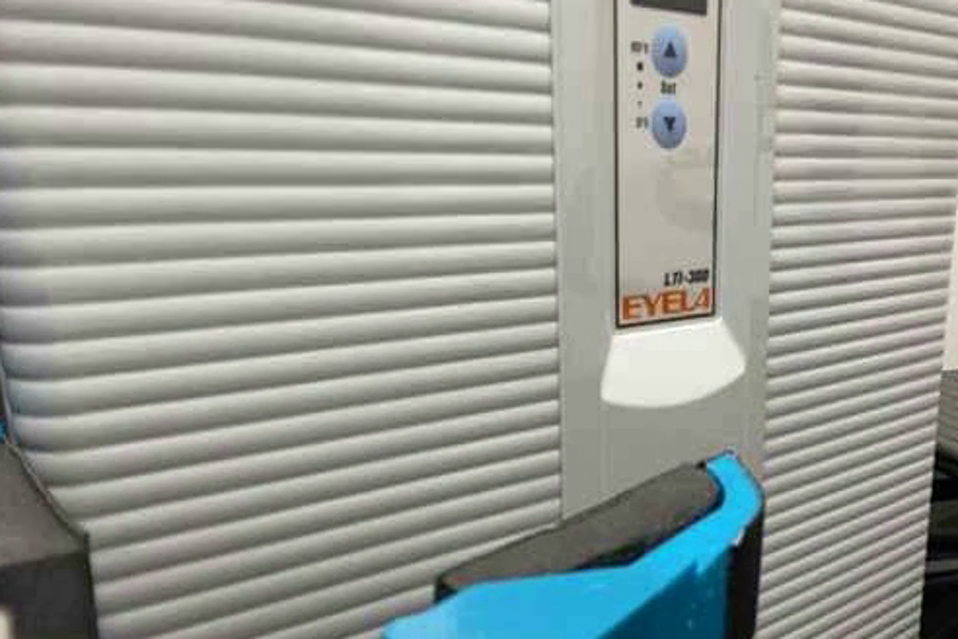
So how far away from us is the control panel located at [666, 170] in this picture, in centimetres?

About 23.8 cm from the camera.

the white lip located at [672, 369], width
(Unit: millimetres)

Close to 23 mm.

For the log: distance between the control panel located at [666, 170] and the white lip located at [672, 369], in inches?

Around 2.2 in.

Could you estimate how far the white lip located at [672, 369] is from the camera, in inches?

Looks like 9.8 in.

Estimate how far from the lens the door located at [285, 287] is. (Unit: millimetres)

Roughly 183 mm from the viewpoint.

